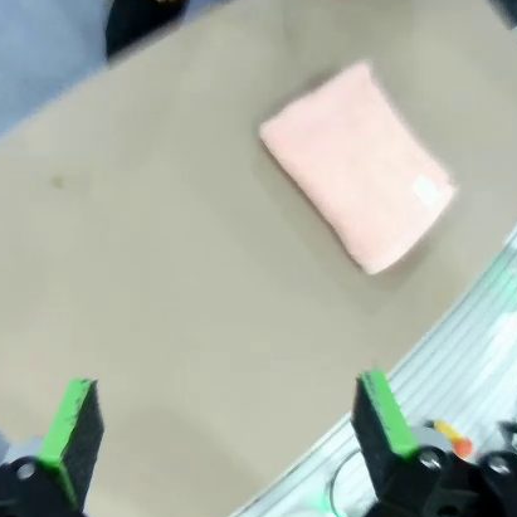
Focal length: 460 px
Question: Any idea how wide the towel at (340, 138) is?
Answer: roughly 248 mm

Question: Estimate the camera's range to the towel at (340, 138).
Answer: Close to 591 mm.

